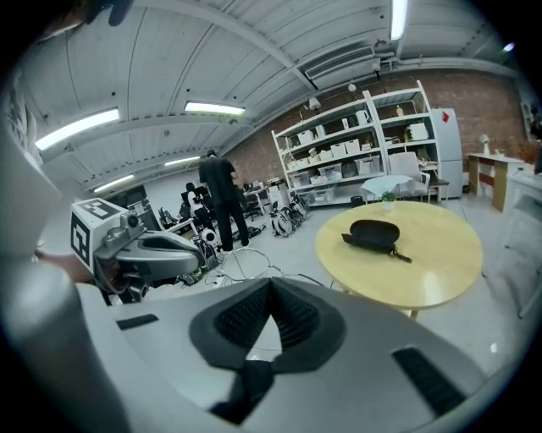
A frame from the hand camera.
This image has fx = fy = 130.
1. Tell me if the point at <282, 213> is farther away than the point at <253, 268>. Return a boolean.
True
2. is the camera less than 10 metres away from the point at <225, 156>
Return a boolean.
True
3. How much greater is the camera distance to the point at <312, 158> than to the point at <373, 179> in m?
Approximately 1.16 metres
